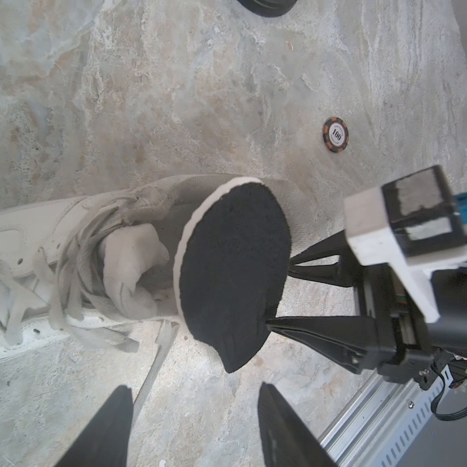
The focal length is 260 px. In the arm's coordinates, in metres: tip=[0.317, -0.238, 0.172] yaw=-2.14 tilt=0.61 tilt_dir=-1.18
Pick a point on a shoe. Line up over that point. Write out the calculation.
Shoe: at (48, 271)
Spot straight below the gripper: (134, 309)
Offset right in the image ~ -0.057 m
Offset up in the image ~ 0.039 m
Image right, in the arm's axes = (cos(yaw), sin(yaw)) = (cos(-2.14), sin(-2.14)) = (-0.539, -0.842)
Image up, in the arm's axes = (-sin(yaw), cos(yaw)) = (0.842, -0.539)
Move = offset right * image right + offset up * image up = -0.057 * (-0.539, -0.842) + 0.039 * (0.842, -0.539) = (0.064, 0.027) m
Goal = tip + move = (0.317, -0.238) + (0.064, 0.027) = (0.381, -0.211) m
Distance to move = sqrt(0.064**2 + 0.027**2) = 0.069 m
Lined up already (within 0.02 m)? 0.069 >= 0.02, so no
